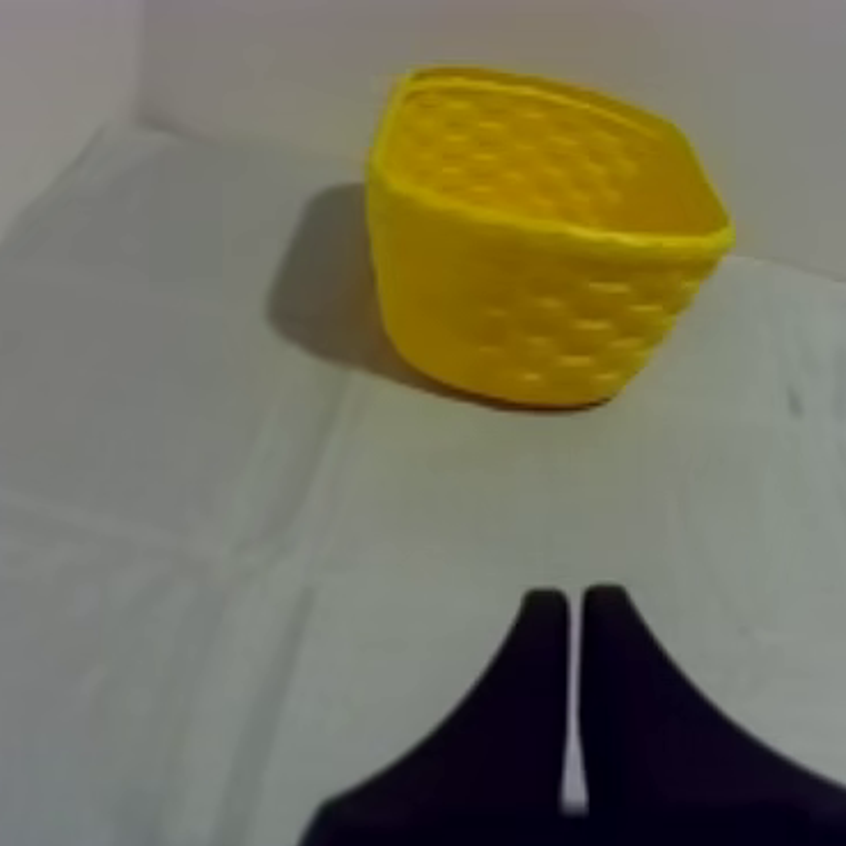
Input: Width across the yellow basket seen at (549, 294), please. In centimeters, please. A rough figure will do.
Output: Roughly 17 cm.
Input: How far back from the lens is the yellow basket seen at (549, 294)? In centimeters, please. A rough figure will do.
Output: Roughly 42 cm.
